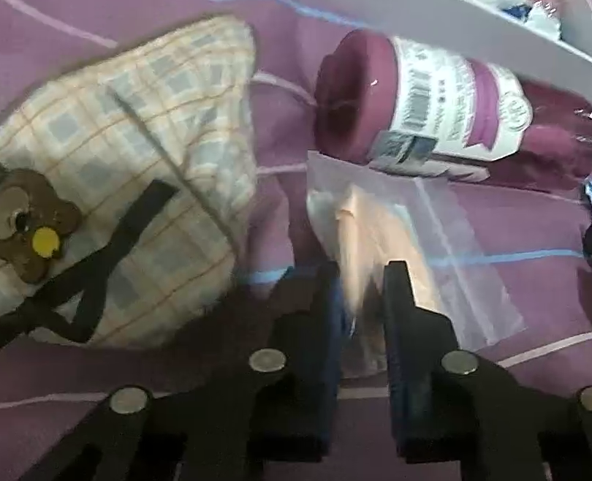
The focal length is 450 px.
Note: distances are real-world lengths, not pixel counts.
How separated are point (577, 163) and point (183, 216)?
0.180 m

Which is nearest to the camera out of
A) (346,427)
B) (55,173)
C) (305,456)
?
(305,456)

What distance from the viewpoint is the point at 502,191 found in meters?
0.191

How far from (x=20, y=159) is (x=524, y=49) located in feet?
0.767

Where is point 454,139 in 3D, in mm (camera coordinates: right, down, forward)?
(60, -37, 160)

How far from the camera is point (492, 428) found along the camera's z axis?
64 millimetres

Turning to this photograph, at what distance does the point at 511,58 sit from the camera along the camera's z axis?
0.687ft

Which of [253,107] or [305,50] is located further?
[305,50]

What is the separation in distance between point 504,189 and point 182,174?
15.1cm

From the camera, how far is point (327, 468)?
112 millimetres

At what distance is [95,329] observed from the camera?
0.098 metres

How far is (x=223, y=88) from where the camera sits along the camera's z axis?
122 mm

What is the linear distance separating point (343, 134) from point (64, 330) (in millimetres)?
116

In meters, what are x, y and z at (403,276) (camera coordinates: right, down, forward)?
(0.027, 0.010, 0.111)

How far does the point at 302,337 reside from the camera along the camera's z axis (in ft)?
0.303

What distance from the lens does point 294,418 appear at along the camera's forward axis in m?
0.076

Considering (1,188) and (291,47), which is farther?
(291,47)

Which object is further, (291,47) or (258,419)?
(291,47)

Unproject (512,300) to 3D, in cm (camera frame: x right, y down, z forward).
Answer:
(8.3, 2.6, 15.9)

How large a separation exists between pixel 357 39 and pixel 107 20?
3.74 inches

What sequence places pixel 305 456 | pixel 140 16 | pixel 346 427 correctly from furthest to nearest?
pixel 140 16 → pixel 346 427 → pixel 305 456

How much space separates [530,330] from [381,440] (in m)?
0.076

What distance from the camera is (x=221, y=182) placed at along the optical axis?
117 millimetres
